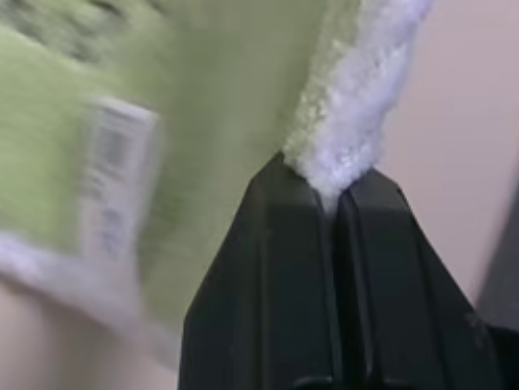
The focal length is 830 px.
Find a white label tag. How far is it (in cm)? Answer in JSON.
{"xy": [124, 159], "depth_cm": 17.5}
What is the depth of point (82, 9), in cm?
17.3
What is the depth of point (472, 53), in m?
0.19
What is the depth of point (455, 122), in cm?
19.2
